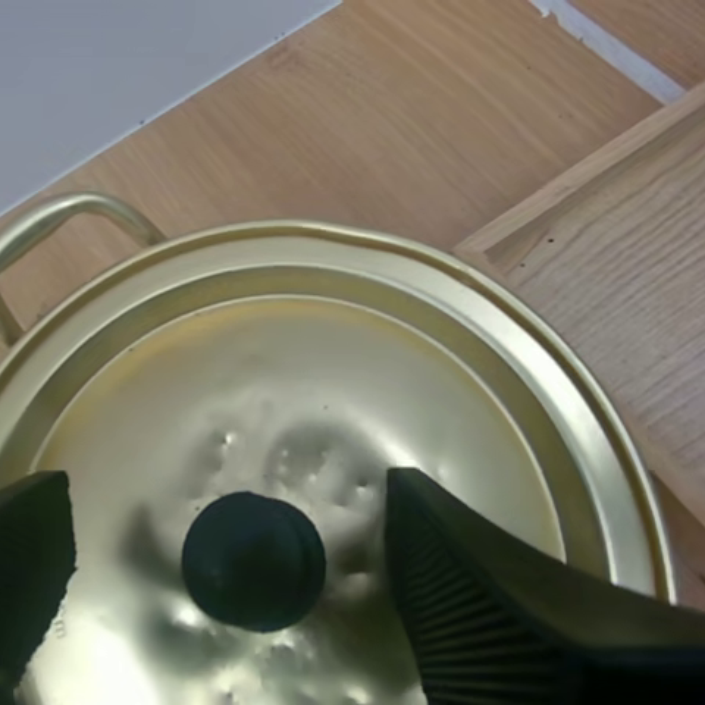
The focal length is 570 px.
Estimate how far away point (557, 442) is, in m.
0.13
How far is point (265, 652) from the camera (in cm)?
12.1
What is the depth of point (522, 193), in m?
0.23
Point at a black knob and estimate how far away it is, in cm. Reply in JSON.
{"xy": [254, 563], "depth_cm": 10.5}
